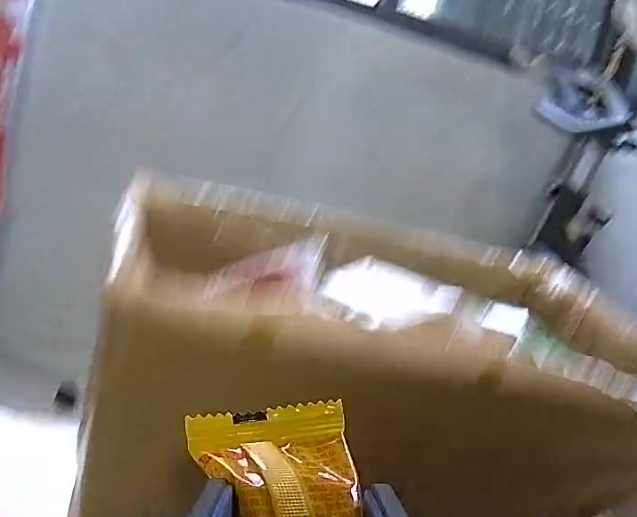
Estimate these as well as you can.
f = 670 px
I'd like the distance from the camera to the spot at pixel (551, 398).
I'd estimate 0.249 m.
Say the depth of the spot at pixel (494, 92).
Around 1.806 m.
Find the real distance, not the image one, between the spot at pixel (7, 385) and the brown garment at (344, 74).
This image doesn't seem to have a brown garment in it.
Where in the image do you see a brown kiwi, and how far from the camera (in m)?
I can't see the brown kiwi here.
